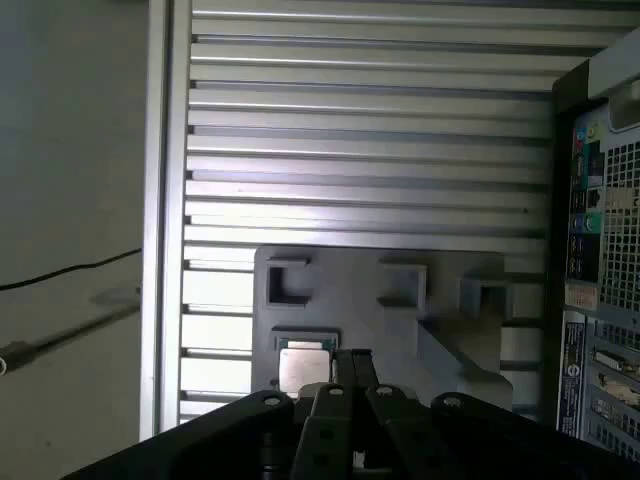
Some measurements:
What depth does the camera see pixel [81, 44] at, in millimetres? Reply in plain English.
Pixel [81, 44] sits 1188 millimetres from the camera.
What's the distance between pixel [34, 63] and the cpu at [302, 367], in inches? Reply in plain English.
Straight-line distance, pixel [34, 63] to the cpu at [302, 367]: 54.4 inches.
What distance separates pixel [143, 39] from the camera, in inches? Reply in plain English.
From the viewpoint of this photo, pixel [143, 39] is 46.6 inches away.
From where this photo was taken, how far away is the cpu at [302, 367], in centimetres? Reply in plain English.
The cpu at [302, 367] lies at roughly 33.1 centimetres from the camera.
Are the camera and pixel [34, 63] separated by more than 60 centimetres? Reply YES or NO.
YES
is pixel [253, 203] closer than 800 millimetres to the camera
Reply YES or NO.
YES
